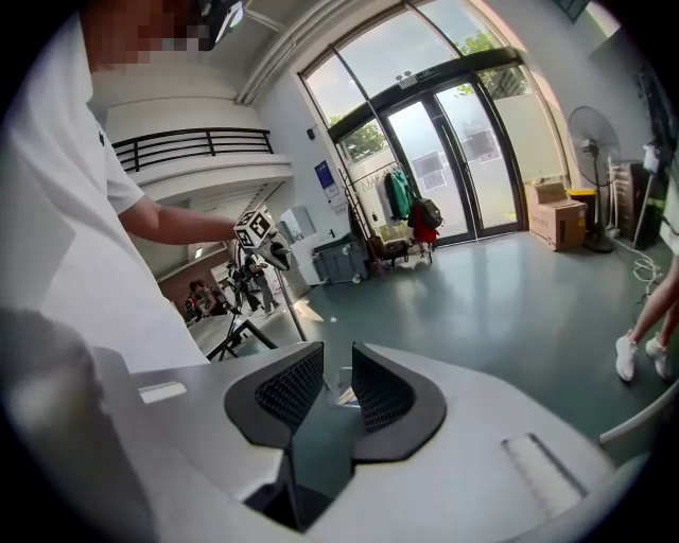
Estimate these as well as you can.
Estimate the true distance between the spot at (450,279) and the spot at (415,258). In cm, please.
96.2
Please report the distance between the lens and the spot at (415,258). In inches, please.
97.8
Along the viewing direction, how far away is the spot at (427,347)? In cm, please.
98.9
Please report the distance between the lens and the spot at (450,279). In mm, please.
1563
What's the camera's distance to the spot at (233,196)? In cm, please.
307.5
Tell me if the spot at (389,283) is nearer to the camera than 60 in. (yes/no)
No
